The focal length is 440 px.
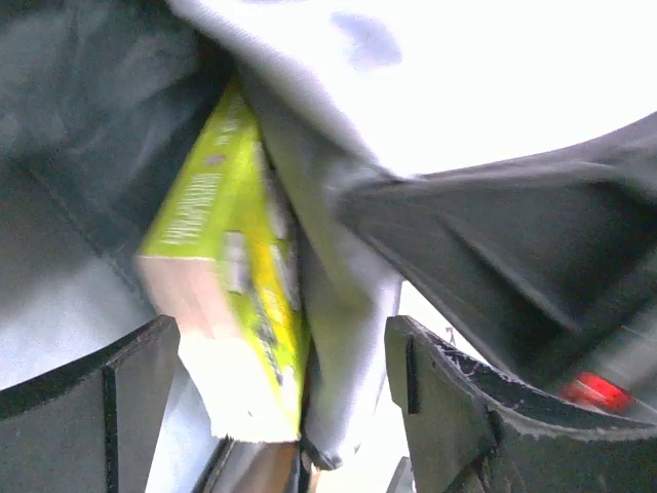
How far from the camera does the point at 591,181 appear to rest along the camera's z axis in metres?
0.11

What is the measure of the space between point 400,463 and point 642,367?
44.1 centimetres

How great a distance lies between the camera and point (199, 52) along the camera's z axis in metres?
0.18

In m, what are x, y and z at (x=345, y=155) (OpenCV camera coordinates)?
(0.005, -0.029, 0.141)

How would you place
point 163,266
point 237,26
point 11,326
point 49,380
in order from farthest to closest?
point 11,326 > point 163,266 > point 237,26 > point 49,380

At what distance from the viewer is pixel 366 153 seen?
0.434ft

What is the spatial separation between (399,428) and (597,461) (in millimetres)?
487

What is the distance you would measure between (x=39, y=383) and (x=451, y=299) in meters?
0.11

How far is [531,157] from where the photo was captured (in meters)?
0.13

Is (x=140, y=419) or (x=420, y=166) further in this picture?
(x=420, y=166)

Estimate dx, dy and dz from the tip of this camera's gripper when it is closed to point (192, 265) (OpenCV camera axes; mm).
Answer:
(-25, -21, -22)

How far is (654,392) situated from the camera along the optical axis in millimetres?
106

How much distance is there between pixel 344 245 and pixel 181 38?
0.339ft

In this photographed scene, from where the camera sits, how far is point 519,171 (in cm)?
12.4

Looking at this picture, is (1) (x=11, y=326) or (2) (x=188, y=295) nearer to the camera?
(2) (x=188, y=295)

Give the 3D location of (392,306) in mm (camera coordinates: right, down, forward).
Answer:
(24, 23, 169)

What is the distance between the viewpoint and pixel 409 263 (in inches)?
5.75

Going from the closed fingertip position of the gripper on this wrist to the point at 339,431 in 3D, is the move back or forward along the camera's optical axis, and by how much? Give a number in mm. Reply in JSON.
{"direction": "forward", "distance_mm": 83}

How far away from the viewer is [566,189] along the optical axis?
0.385 feet

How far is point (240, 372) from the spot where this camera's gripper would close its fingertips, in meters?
0.03

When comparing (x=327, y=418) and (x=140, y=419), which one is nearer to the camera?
(x=140, y=419)

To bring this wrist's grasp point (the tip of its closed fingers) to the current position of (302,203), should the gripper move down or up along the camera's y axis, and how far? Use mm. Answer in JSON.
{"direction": "up", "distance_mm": 42}

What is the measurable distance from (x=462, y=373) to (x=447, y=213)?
55 millimetres

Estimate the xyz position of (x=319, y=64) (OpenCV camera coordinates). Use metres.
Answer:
(-0.002, -0.047, 0.114)

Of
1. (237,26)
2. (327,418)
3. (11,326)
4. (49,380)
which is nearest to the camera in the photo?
(49,380)

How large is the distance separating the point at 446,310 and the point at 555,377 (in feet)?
0.11

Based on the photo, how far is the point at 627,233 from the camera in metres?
0.11
